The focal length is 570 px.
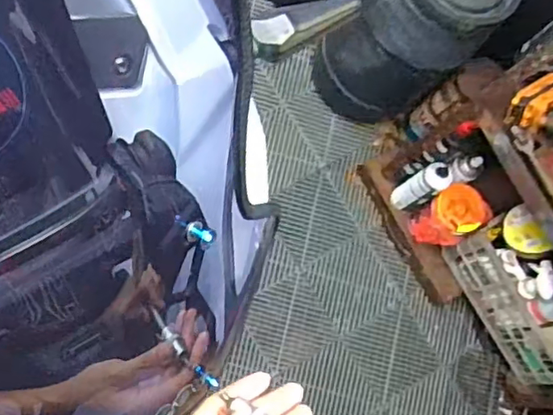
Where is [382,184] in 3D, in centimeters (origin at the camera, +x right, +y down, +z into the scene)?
(24.3, -4.3, 154.0)

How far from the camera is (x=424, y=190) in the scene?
1.475 m

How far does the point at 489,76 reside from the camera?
145.0 cm

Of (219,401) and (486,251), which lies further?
(486,251)

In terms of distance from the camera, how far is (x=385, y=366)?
147.0 cm

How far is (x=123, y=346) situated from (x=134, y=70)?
0.205 metres

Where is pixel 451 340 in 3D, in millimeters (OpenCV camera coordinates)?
(422, 347, 1540)

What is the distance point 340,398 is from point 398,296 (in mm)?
304

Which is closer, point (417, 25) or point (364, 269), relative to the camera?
point (417, 25)

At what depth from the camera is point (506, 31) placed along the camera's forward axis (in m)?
1.571

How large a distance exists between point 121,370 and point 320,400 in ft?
3.672

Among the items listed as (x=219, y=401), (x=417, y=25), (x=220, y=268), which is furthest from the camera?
(x=417, y=25)

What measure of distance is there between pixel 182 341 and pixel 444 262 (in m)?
1.207

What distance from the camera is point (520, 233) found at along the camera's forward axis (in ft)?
4.623

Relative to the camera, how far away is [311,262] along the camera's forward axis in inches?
59.23

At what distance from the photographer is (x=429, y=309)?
1.542 metres

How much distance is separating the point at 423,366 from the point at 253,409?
48.30 inches

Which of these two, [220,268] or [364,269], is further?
[364,269]

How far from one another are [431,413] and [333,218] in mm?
546

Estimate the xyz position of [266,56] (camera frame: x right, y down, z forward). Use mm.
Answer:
(-13, -114, 485)

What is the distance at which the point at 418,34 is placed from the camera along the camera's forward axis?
1.424m

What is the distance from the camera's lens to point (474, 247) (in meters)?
1.472

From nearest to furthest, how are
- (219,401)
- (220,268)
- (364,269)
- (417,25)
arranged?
(219,401), (220,268), (417,25), (364,269)
